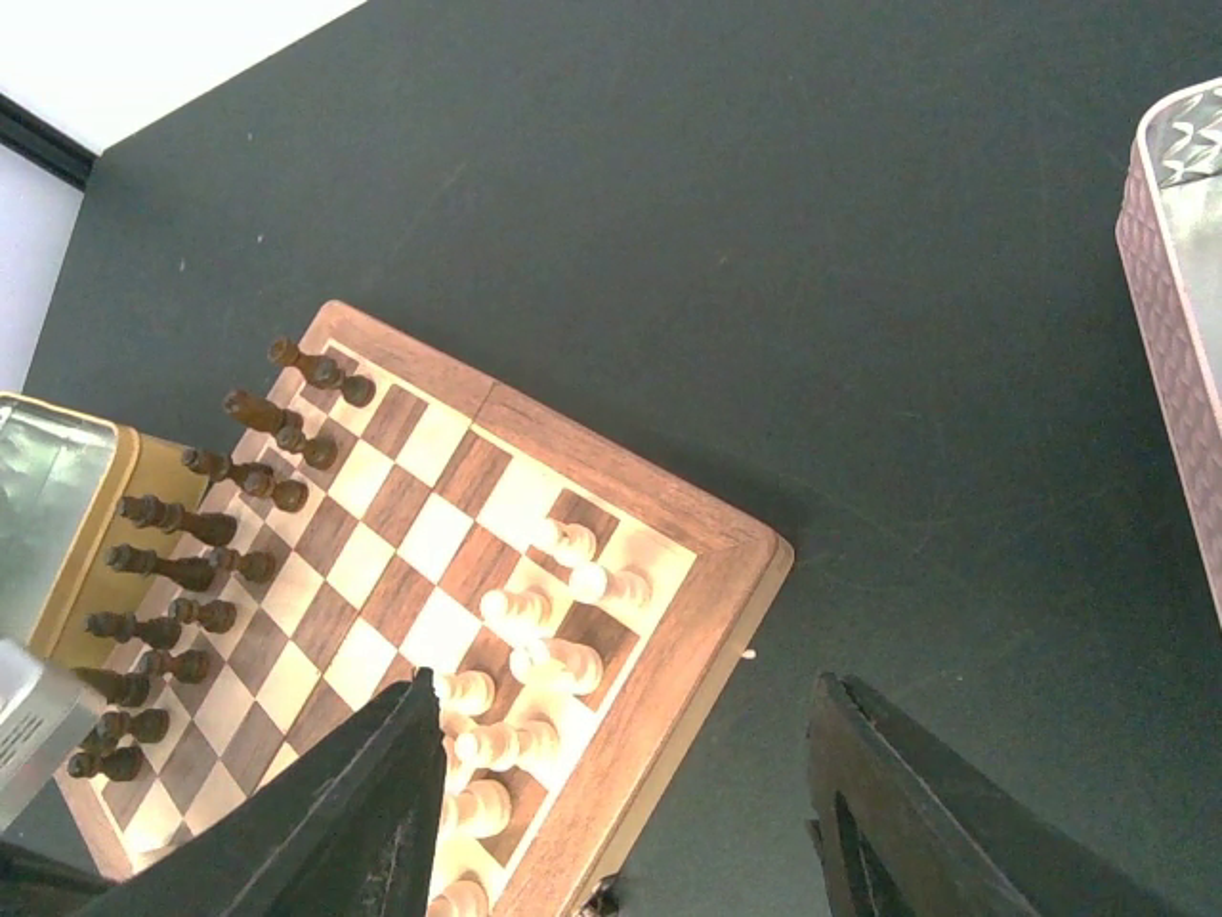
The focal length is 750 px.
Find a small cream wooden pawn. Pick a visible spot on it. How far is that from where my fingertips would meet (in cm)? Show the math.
Where the fingertips would meet: at (625, 721), depth ~ 9.6 cm
Small cream wooden pawn: at (482, 810), depth ~ 24.9 cm
Forward = object depth - fingertip depth = 24.9 - 9.6 = 15.3 cm
Right of the fingertips ~ -4.3 cm
Down from the fingertips ~ 8.4 cm
Straight-line distance = sqrt(forward**2 + right**2 + down**2) = sqrt(15.3**2 + (-4.3)**2 + 8.4**2) = 18.0 cm
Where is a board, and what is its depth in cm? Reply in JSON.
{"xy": [455, 463], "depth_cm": 32.0}
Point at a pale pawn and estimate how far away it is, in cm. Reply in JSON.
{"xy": [468, 692], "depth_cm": 26.5}
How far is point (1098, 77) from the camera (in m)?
0.268
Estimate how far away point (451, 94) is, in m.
0.455
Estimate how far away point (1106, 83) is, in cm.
26.7
